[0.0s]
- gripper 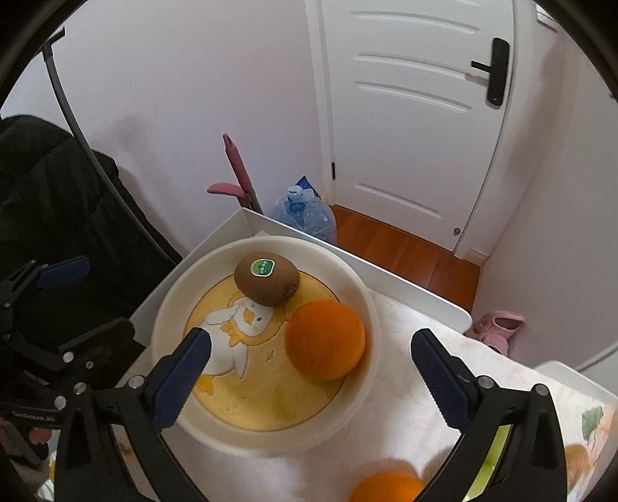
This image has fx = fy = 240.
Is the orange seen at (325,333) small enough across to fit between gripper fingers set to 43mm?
Nope

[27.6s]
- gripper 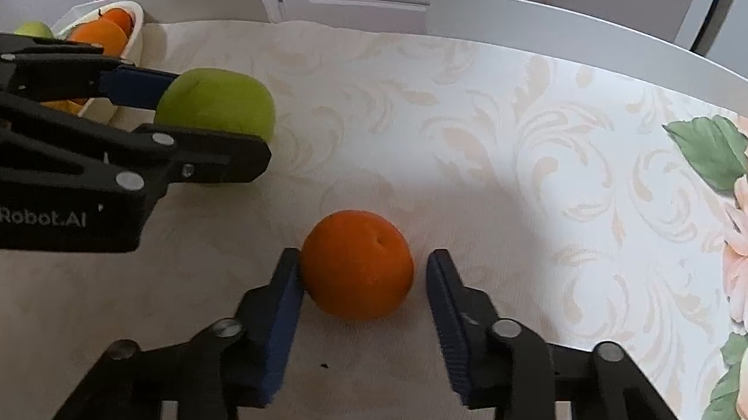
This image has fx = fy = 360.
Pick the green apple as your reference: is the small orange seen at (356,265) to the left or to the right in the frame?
Right

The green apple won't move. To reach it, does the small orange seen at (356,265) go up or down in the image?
Up

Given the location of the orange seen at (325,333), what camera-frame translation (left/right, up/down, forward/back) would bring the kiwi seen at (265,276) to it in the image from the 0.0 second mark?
Right: 47mm / down: 35mm / back: 45mm

